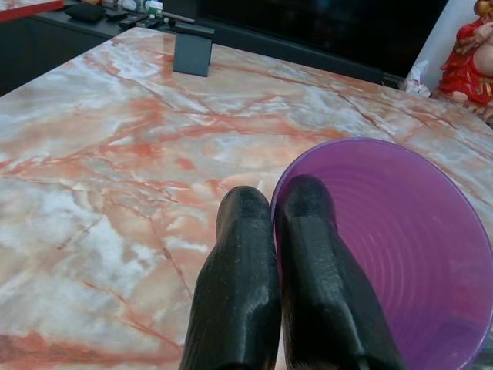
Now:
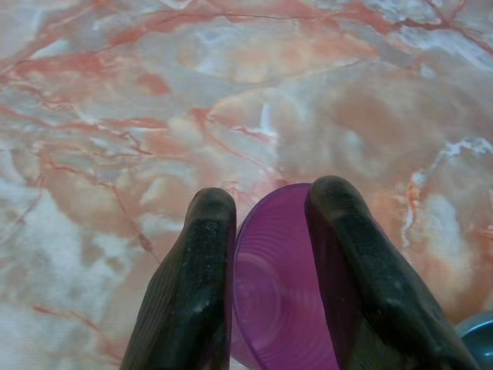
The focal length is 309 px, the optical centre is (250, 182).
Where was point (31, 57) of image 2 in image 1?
[109, 144]
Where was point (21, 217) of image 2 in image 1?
[87, 229]
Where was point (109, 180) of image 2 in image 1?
[148, 214]
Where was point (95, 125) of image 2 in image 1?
[143, 182]
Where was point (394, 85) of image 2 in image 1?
hidden
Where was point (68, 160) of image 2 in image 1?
[122, 200]
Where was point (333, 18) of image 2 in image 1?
[313, 136]
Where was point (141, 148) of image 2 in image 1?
[171, 198]
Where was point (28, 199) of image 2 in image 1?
[93, 219]
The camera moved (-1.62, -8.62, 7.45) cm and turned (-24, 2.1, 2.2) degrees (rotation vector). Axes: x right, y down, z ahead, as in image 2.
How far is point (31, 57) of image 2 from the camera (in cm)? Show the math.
Same point in image 1: (109, 144)
Lens distortion: small
Corrected for the turn = (109, 144) rotated by (24, -2.1, -2.2) degrees = (67, 1)
Parallax in y = 1 − 57 = -56 px
Pixels from centre = 1 − 182 = -181 px
Depth = (focal length × move down − pixels from centre × move ahead) / parallax = (309 × (-8.62) − (-181) × 7.45) / (-56) = (-2663.58 − (-1348.45)) / (-56) = -1315.13 / (-56) = 23.5 cm
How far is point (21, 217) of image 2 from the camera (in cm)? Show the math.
Same point in image 1: (87, 229)
Lens distortion: small
Corrected for the turn = (87, 229) rotated by (24, -2.1, -2.2) degrees = (68, 104)
Parallax in y = 104 − 217 = -113 px
Pixels from centre = 104 − 182 = -78 px
Depth = (focal length × move down − pixels from centre × move ahead) / parallax = (309 × (-8.62) − (-78) × 7.45) / (-113) = (-2663.58 − (-581.1)) / (-113) = -2082.48 / (-113) = 18.4 cm
